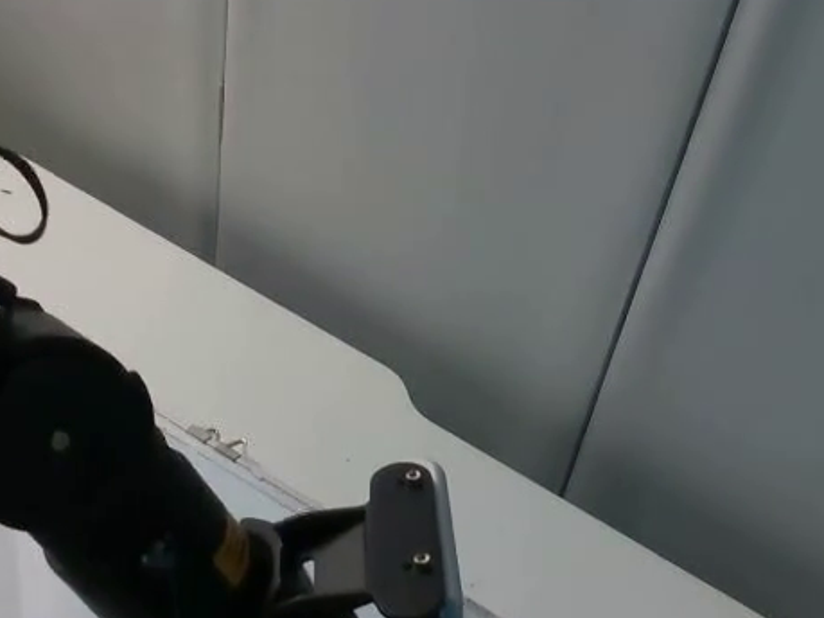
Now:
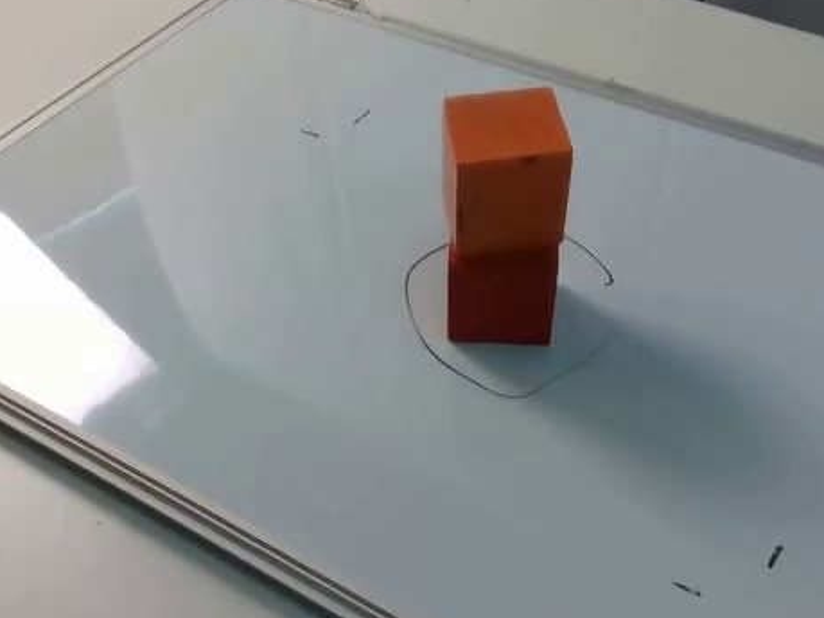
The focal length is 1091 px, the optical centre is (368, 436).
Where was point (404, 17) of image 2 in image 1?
[285, 473]
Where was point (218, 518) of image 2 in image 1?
out of view
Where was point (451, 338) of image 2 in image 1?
out of view
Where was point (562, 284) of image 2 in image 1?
out of view
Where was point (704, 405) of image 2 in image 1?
out of view
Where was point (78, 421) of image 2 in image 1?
out of view
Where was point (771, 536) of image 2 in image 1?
out of view
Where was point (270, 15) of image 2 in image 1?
hidden
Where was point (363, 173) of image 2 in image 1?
out of view
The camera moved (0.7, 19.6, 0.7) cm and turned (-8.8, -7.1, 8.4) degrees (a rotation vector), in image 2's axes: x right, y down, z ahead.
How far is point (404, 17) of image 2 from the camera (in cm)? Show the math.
In image 1: (285, 473)
Lens distortion: small
Without the rotation = (285, 473) rotated by (8.8, 7.1, -8.4) degrees = (414, 307)
Shift in y = 307 − 17 = 290 px
Pixels from centre = 307 − 436 = -129 px
Depth = (focal length × move down − pixels from centre × move ahead) / shift = (1091 × 19.6 − (-129) × 0.7) / 290 = (21383.6 − (-90.3)) / 290 = 21473.9 / 290 = 74.0 cm
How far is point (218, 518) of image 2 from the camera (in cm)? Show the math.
In image 1: out of view, so can't triangulate
Estimated depth ≈ 46.7 cm
